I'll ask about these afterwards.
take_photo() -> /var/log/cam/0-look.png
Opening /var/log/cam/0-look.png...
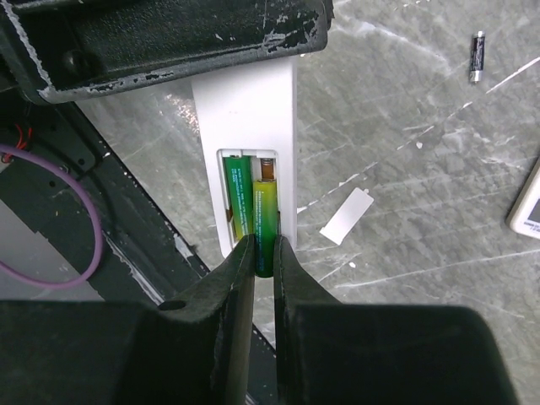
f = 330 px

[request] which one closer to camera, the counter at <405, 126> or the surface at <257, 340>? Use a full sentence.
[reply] Weighing the counter at <405, 126> against the surface at <257, 340> for camera distance, the nearer is the counter at <405, 126>.
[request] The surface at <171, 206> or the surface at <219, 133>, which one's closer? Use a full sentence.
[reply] Of the surface at <171, 206> and the surface at <219, 133>, the one nearer the lens is the surface at <219, 133>.
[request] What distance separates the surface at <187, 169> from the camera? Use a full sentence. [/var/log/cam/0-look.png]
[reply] The distance from the camera to the surface at <187, 169> is 335 mm.
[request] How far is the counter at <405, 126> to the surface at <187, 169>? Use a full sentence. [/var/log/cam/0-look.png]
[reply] The distance from the counter at <405, 126> to the surface at <187, 169> is 219 mm.
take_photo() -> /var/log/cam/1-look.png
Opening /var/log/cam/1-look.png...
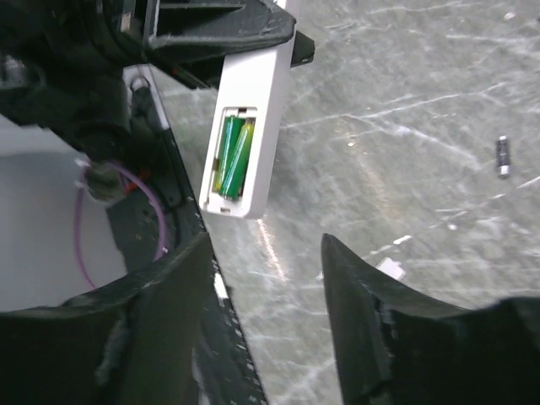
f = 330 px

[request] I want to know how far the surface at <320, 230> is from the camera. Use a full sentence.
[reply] Seen from the camera, the surface at <320, 230> lies at a depth of 381 mm.
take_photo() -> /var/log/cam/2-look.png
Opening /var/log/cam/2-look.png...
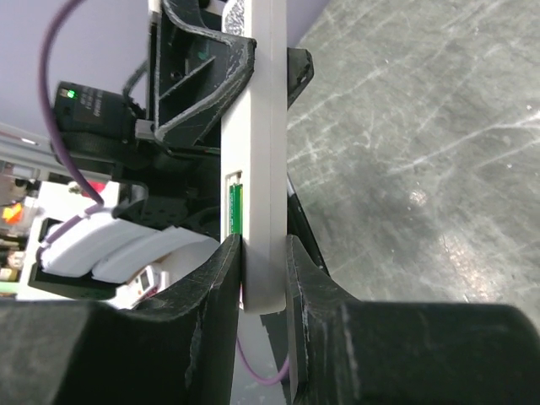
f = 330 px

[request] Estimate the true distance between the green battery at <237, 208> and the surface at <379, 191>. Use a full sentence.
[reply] The real-world distance between the green battery at <237, 208> and the surface at <379, 191> is approximately 245 mm.
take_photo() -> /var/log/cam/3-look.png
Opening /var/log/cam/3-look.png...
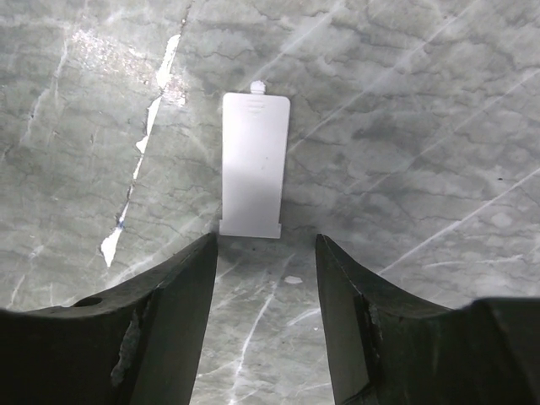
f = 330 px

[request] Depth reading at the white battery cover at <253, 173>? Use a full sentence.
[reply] Looking through the camera, the white battery cover at <253, 173> is about 135 mm away.
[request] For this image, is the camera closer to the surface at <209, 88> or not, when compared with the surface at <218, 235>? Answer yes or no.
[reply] yes
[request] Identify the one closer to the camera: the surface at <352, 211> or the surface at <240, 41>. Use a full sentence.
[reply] Comparing the surface at <352, 211> with the surface at <240, 41>, the nearer to the camera is the surface at <240, 41>.
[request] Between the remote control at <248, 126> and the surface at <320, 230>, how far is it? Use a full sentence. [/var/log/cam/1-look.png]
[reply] The distance from the surface at <320, 230> to the remote control at <248, 126> is 227 mm.
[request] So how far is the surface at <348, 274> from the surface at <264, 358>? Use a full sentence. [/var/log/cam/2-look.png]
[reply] The vector from the surface at <348, 274> to the surface at <264, 358> has a length of 165 mm.
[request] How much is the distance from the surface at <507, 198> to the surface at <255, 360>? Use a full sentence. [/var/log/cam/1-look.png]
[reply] The Euclidean distance from the surface at <507, 198> to the surface at <255, 360> measures 319 mm.
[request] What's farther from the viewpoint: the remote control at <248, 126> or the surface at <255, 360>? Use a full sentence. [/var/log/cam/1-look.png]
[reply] Comparing the remote control at <248, 126> with the surface at <255, 360>, the object at greater depth is the surface at <255, 360>.
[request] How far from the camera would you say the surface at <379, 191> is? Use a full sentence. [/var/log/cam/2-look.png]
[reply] The camera is separated from the surface at <379, 191> by 356 mm.
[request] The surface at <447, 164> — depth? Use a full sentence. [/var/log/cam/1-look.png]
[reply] The range from the camera to the surface at <447, 164> is 360 mm.
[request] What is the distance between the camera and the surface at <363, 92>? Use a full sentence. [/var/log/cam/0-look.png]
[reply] Measured from the camera, the surface at <363, 92> is 313 mm away.
